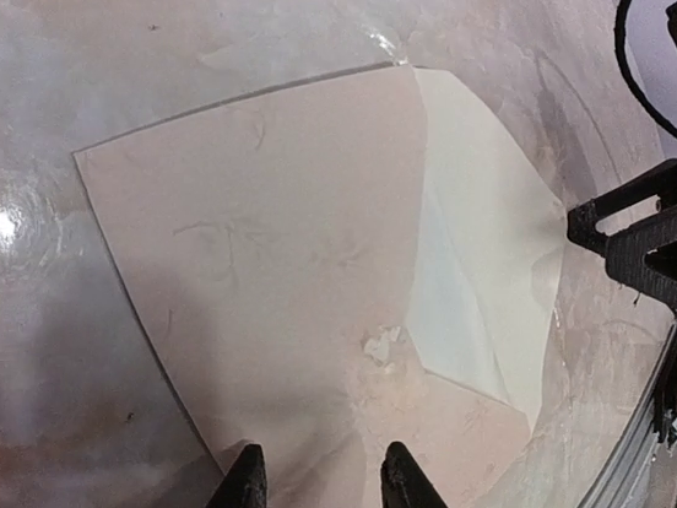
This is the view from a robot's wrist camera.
- the spot at pixel column 183, row 277 or the spot at pixel column 585, row 252 nearer camera: spot at pixel column 183, row 277
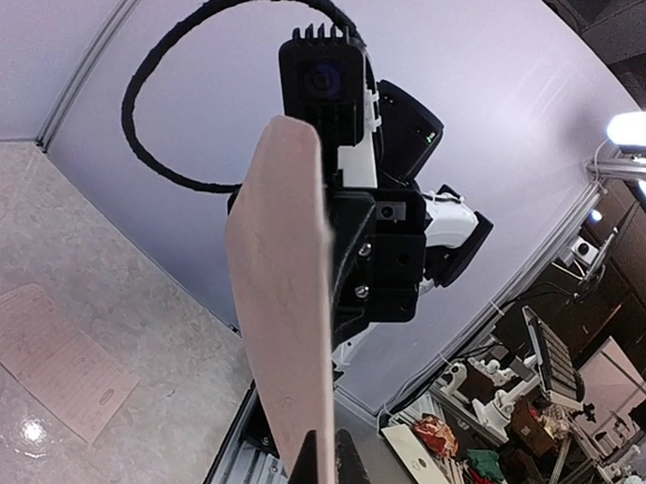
- the spot at pixel column 630, row 161 or the spot at pixel column 79, row 151 nearer camera: spot at pixel column 630, row 161
